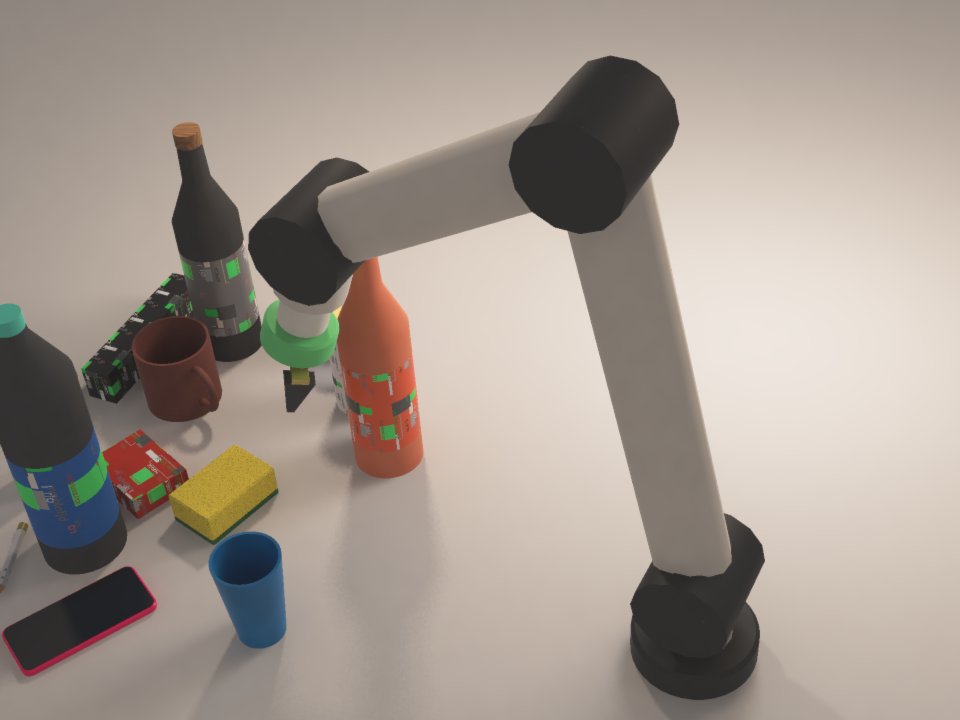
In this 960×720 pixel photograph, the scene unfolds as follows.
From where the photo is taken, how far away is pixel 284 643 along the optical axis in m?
1.377

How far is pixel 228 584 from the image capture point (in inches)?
51.24

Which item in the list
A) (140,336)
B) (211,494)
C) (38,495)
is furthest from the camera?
(140,336)

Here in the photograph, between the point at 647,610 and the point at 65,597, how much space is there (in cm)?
59.0

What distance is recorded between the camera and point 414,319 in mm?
1742

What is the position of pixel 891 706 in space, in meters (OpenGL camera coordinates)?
(0.374, -0.315, -1.286)

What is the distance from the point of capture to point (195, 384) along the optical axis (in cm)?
159.9

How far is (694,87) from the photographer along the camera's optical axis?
2.121 m

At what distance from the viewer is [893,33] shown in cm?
221.0

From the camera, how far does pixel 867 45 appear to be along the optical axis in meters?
2.187

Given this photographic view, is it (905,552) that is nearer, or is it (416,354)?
(905,552)

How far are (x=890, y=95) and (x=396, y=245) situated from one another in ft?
3.815

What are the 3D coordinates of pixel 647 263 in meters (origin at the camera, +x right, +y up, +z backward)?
(0.125, 0.072, -1.055)

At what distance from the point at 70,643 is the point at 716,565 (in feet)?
2.070

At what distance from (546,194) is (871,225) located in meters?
0.942

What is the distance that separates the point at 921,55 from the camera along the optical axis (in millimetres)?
2155

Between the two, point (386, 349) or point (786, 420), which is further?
point (786, 420)
